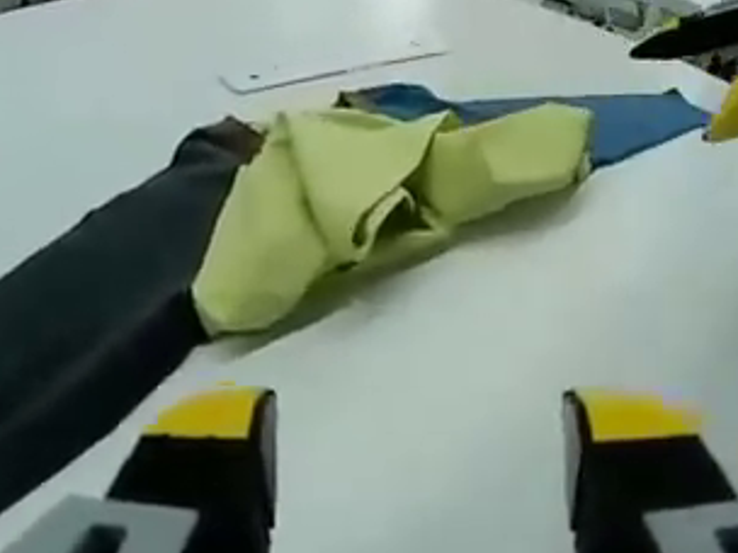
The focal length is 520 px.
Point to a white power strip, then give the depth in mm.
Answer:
(331, 64), 519 mm

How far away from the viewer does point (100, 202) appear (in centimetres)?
30.7

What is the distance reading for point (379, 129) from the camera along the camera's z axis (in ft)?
1.024

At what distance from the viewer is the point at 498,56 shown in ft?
1.946

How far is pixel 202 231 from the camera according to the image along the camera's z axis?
0.289m

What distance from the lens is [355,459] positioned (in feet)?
0.656

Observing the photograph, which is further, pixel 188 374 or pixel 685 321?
pixel 685 321

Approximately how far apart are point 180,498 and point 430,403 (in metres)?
0.158

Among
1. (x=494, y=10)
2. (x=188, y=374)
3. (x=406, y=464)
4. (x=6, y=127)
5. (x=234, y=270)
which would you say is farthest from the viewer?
(x=494, y=10)

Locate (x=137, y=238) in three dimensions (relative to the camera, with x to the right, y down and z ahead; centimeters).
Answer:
(-13.5, -1.7, 27.7)

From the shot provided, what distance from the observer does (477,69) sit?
0.549 meters

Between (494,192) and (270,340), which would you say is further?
(494,192)

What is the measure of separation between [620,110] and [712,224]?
0.208 meters

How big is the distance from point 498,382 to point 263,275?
0.122m

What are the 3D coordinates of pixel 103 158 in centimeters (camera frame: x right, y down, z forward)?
(-20.4, -8.0, 34.5)

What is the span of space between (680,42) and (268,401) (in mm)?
344

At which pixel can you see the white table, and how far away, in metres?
[416,338], 0.251 metres

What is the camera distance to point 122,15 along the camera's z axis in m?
0.638

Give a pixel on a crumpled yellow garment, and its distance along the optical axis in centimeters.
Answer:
(367,192), 25.4 centimeters

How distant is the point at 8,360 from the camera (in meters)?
0.202
